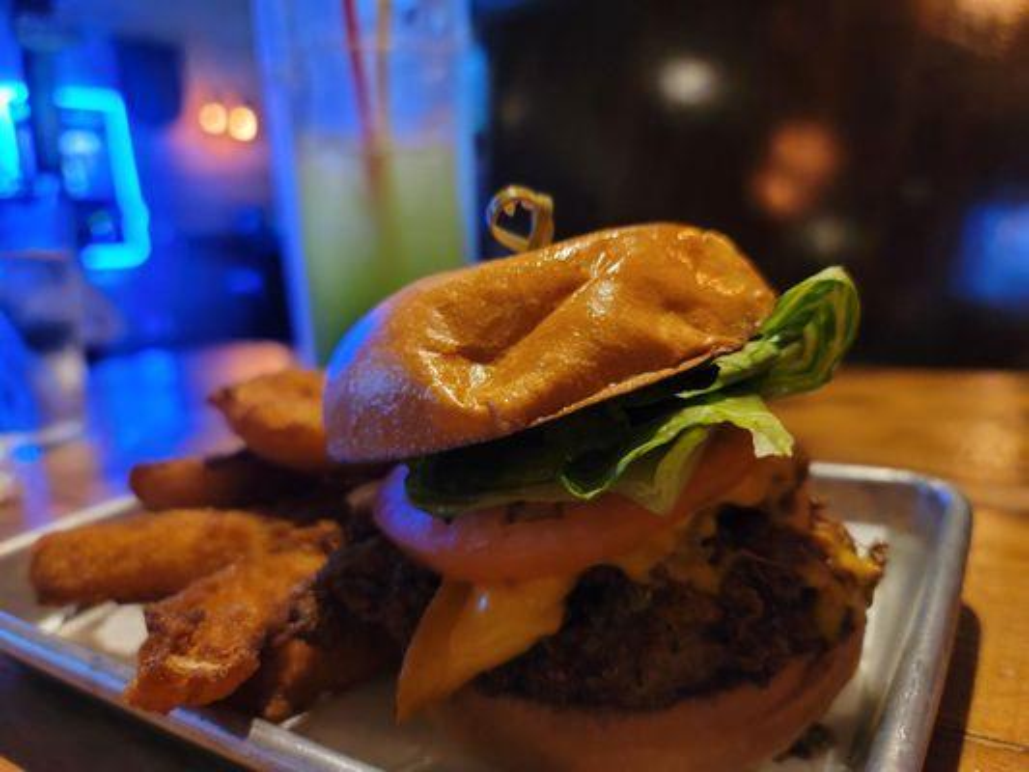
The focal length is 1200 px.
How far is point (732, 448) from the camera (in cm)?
28.3
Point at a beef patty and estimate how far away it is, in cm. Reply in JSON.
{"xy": [630, 618], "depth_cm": 27.5}
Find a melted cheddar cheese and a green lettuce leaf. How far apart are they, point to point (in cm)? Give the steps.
Melted cheddar cheese: pixel (541, 603), depth ~ 27.8 cm
Green lettuce leaf: pixel (655, 419), depth ~ 27.2 cm
Difference in the image plane ~ 5.0 cm
Depth difference = 27.8 - 27.2 = 0.6 cm
Total distance = sqrt(difference in the image plane**2 + depth difference**2) = sqrt(5.0**2 + 0.6**2) = 5.0 cm
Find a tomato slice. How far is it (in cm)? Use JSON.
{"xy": [549, 537], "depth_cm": 27.7}
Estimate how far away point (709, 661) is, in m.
0.273
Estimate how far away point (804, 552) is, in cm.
28.3
